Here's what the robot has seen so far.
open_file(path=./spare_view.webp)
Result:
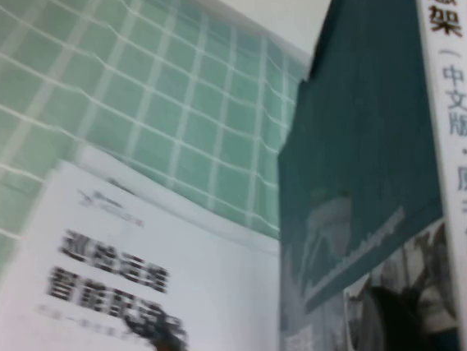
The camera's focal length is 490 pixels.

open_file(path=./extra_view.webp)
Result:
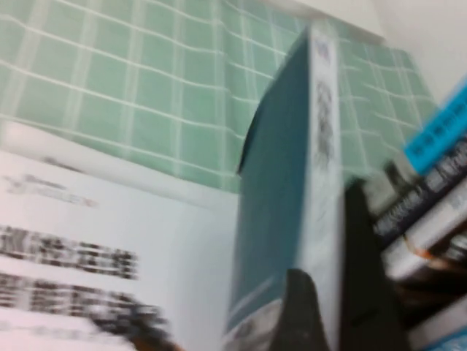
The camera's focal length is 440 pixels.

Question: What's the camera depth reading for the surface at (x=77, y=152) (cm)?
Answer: 28.2cm

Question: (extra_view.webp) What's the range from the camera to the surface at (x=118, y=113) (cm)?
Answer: 31.2cm

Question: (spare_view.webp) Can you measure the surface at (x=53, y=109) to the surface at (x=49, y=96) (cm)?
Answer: 1.2cm

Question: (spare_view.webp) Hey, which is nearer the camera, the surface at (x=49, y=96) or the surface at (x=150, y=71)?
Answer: the surface at (x=49, y=96)

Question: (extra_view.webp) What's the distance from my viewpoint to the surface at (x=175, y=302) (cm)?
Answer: 25.9cm

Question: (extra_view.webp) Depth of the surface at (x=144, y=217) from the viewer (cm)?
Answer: 27.9cm

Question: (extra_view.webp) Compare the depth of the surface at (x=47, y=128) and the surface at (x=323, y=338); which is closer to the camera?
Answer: the surface at (x=323, y=338)

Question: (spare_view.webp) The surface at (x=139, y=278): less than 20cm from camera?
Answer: no

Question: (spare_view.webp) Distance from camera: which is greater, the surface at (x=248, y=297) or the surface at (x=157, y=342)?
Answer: the surface at (x=248, y=297)

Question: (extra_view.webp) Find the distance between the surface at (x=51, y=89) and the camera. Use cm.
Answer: 29.9cm

